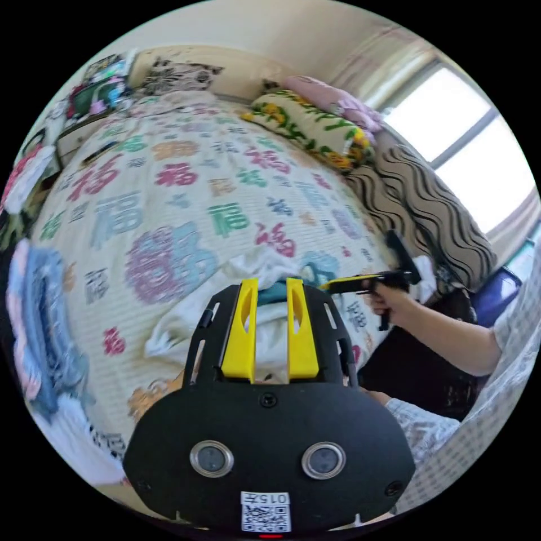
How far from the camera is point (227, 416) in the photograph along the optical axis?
3.9cm

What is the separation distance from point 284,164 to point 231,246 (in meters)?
0.495

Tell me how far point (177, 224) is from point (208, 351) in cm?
31.1

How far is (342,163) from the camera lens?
789 mm

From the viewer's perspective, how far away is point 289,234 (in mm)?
401

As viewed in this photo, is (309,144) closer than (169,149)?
No

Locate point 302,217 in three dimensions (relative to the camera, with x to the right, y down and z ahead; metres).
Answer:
(0.094, -0.179, 0.461)

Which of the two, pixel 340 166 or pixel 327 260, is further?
pixel 340 166

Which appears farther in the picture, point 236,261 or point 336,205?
point 336,205

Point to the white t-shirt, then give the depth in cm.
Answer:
(186,321), 23.1 cm

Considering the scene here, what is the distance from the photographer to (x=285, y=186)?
0.494 metres

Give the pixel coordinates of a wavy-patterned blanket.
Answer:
[429, 208]

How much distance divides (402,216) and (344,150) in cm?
49.0

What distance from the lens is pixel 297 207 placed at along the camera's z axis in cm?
47.0

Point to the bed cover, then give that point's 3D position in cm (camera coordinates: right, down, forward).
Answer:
[168, 186], at (-26.0, -22.3, 31.0)

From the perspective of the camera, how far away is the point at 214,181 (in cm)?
37.5

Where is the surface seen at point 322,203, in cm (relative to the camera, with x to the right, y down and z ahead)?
(19.5, -27.9, 56.0)

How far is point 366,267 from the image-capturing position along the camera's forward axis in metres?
0.531

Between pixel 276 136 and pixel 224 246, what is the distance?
87.1 cm

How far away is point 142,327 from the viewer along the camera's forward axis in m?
0.197
